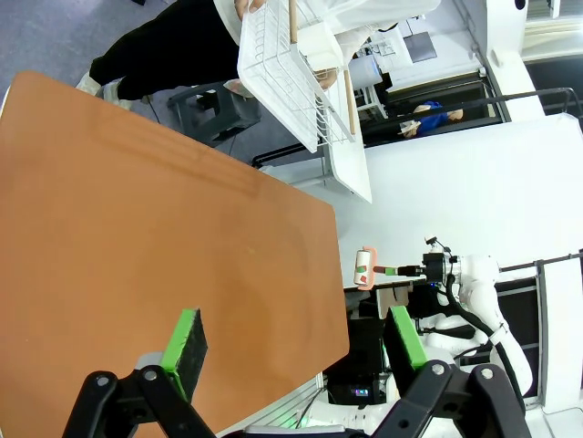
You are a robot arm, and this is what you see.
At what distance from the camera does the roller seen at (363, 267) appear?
1004 millimetres
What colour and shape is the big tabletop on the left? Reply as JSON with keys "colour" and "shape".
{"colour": "orange-brown", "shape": "rectangle with rounded corners"}
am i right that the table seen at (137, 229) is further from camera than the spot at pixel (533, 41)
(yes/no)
no
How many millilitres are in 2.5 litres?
2,500 millilitres
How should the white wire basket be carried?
Hold both ends and keep it level.
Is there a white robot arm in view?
Yes, a white robot arm is on the right side of the photo.
